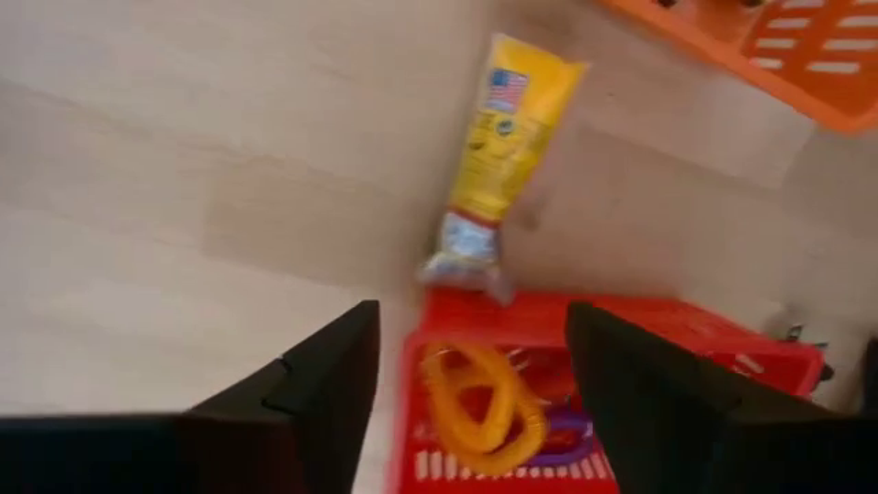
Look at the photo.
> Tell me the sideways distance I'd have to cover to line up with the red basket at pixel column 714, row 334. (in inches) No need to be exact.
4 in right
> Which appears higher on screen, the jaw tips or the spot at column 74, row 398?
the jaw tips
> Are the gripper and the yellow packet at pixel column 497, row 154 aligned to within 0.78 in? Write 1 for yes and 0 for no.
0
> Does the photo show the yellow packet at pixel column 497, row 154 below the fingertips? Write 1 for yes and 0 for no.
0
